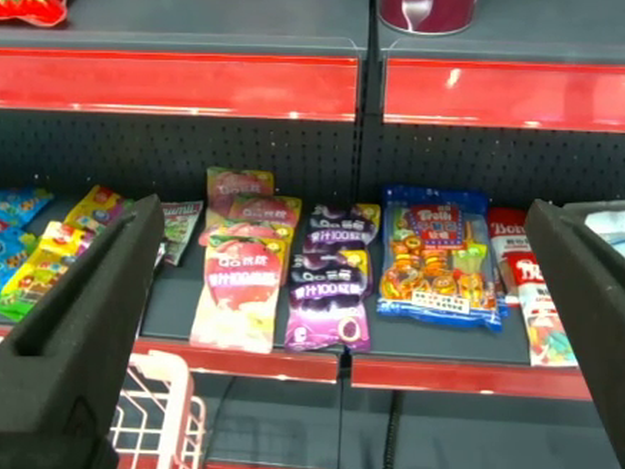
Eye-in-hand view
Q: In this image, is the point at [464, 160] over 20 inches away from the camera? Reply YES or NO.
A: YES
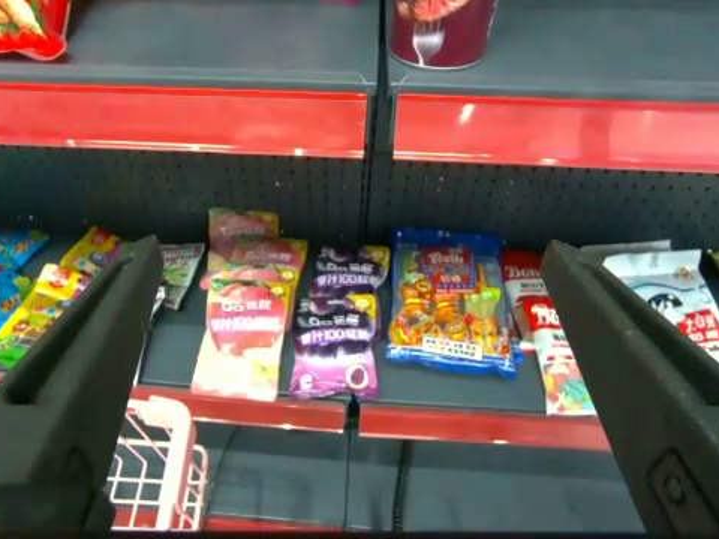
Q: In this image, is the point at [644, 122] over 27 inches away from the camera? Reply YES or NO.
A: NO
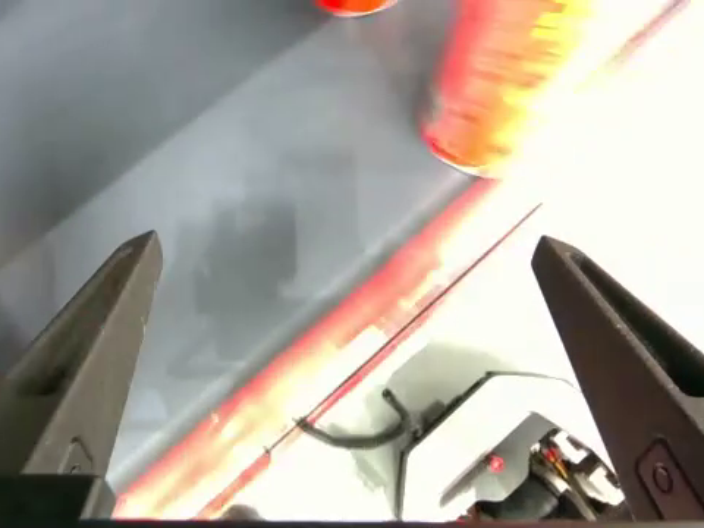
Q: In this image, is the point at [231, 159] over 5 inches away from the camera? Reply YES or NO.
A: YES
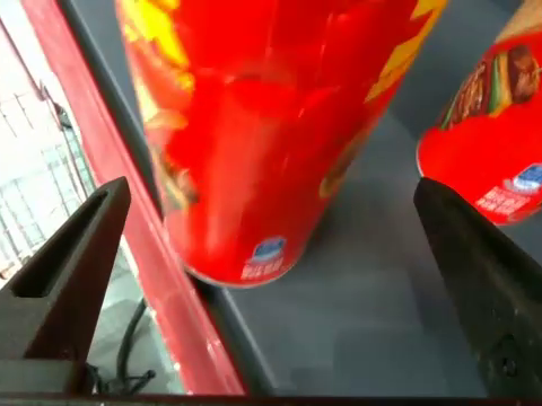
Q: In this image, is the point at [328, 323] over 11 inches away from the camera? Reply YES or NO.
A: NO
